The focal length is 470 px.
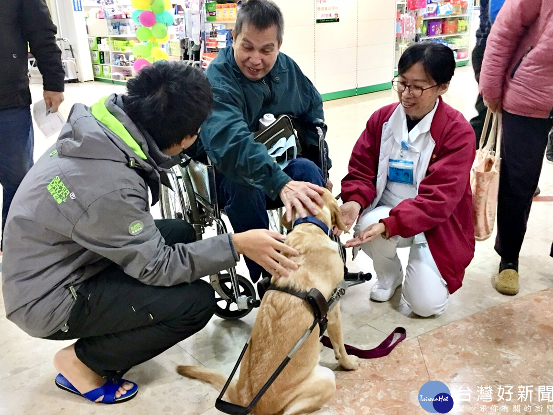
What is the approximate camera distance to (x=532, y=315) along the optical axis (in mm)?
2123

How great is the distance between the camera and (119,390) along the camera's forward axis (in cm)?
174

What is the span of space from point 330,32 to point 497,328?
620 cm

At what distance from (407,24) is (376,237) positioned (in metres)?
7.80

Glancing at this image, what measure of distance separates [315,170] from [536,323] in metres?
1.18

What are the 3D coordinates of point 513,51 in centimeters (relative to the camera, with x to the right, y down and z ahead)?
(107, -71, 213)

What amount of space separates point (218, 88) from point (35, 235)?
901mm

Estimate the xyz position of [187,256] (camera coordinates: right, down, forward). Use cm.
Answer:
(-29, 16, 153)

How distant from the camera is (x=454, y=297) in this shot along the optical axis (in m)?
2.31

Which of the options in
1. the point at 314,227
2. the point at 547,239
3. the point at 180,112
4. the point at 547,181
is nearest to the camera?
the point at 180,112

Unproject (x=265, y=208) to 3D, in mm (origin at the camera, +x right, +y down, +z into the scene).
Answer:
(-50, 3, 2039)

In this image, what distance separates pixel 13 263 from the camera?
57.6 inches

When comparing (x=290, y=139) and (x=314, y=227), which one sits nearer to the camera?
(x=314, y=227)

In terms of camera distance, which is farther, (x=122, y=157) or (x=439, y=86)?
(x=439, y=86)

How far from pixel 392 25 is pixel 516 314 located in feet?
23.4

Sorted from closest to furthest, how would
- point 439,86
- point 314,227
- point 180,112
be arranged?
point 180,112 < point 314,227 < point 439,86

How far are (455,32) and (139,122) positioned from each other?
36.3 feet

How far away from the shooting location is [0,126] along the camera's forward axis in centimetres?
249

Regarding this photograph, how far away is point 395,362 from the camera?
1.86m

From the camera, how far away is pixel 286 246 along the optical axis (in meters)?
1.53

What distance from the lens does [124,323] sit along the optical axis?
160 centimetres

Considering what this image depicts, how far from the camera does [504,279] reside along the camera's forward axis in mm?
2338

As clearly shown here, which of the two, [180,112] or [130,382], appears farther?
[130,382]
